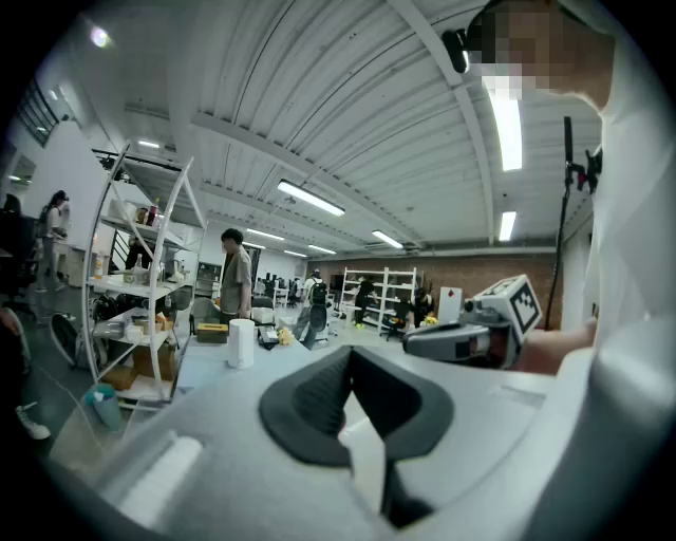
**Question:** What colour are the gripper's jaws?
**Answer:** Black

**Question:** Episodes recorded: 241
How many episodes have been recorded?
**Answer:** 241 episodes have been recorded.

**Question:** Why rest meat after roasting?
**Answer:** Resting lets the juices settle back through the meat so it stays moist when cut.

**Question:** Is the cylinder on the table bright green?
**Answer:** No, the cylinder on the table is white.

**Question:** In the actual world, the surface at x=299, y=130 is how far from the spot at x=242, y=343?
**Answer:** 2.1 m

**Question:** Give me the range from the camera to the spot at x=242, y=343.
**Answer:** 0.7 m

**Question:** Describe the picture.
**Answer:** A fisheye view from a gripper shows a large workshop-like room with shelves, tables, ceiling lights and several people.

